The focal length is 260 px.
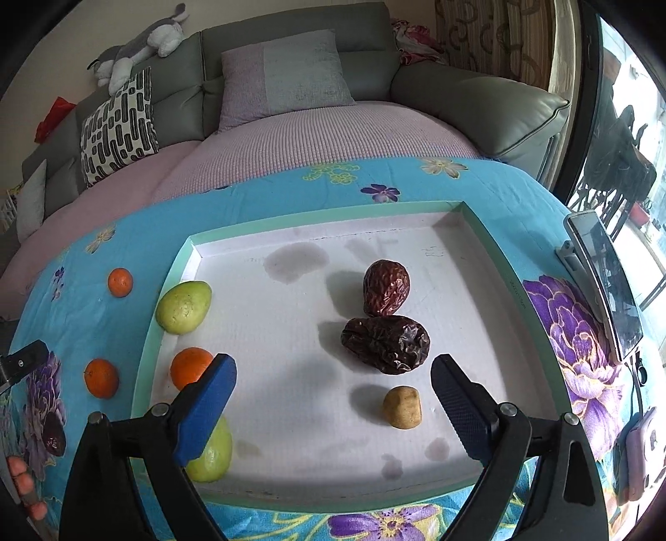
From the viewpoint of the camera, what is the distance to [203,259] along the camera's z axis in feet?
0.814

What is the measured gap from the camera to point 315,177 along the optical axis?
33.2 cm

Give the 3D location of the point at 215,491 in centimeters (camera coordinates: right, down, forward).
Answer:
(-7.6, 13.4, 11.3)

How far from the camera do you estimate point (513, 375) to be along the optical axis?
141 millimetres

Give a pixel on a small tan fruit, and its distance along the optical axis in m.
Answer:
[402,407], 0.124 m

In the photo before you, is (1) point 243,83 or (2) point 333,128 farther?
(1) point 243,83

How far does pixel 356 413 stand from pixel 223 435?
0.082 metres

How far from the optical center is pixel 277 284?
21.5cm

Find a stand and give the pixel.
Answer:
(573,262)

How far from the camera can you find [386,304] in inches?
6.64

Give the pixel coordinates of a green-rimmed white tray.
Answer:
(196, 245)

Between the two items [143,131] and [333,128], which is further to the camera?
[143,131]

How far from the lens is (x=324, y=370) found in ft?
0.538

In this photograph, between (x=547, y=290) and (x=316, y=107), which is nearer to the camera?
(x=547, y=290)

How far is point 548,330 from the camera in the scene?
0.155m

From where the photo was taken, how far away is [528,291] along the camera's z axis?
18.1 cm

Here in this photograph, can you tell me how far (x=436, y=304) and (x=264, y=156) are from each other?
15.49 inches

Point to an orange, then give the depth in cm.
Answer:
(187, 366), 14.1 cm

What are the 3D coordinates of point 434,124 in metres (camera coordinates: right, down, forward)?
(0.233, -0.366, 0.457)

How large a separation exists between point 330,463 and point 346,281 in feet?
0.455

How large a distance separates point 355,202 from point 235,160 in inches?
11.30
